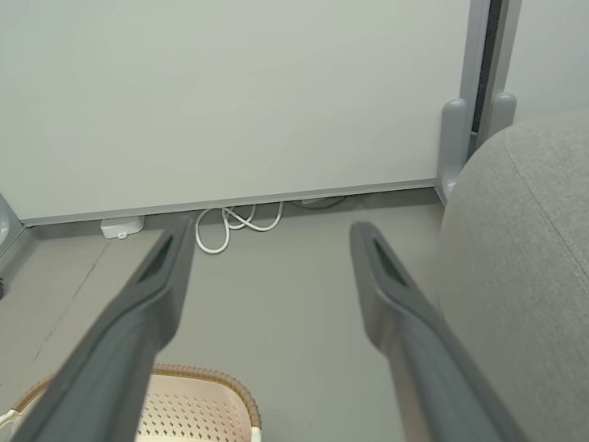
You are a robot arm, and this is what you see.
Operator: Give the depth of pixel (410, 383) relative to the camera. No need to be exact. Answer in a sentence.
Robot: As far as I can tell, pixel (410, 383) is 7 centimetres from the camera.
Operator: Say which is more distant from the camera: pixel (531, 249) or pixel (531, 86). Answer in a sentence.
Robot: Of pixel (531, 249) and pixel (531, 86), the one sitting further away is pixel (531, 86).
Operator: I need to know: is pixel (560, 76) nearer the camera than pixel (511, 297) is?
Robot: No
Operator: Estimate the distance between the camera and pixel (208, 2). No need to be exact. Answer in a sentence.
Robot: Measured from the camera, pixel (208, 2) is 58 centimetres away.
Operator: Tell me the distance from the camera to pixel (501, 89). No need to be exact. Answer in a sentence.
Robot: The camera is separated from pixel (501, 89) by 67 centimetres.
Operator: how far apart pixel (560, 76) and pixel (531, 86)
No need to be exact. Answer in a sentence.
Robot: Taking depth into account, pixel (560, 76) and pixel (531, 86) are 5 centimetres apart.
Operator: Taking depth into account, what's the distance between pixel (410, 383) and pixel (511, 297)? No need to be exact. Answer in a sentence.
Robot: The 3D distance between pixel (410, 383) and pixel (511, 297) comes to 29 centimetres.
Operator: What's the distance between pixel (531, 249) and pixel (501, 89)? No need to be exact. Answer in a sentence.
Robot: distance from pixel (531, 249) to pixel (501, 89) is roughly 47 centimetres
